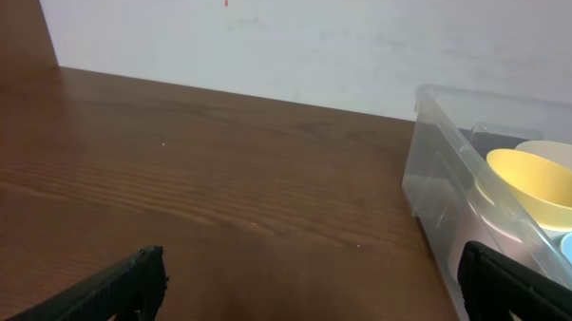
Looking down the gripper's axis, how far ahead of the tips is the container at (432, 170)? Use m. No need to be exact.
0.20 meters
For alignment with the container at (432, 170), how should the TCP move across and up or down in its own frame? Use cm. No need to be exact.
13 centimeters to the right and 9 centimeters down
